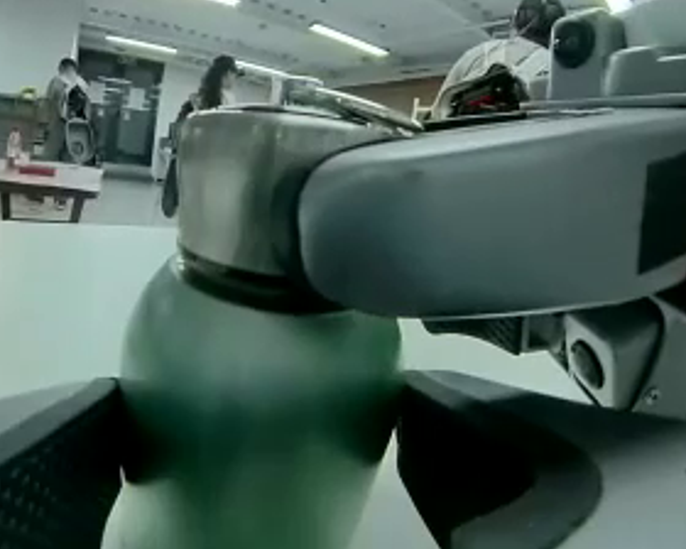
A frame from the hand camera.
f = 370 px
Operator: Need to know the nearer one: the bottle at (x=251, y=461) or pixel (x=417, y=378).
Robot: The bottle at (x=251, y=461).
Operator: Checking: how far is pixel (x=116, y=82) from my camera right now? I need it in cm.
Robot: 373.4 cm.
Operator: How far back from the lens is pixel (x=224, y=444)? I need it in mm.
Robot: 86 mm.
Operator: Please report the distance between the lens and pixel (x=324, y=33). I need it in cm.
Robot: 395.7 cm.
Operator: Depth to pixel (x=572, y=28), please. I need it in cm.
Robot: 10.4 cm.
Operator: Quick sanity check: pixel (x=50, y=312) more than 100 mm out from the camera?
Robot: Yes.
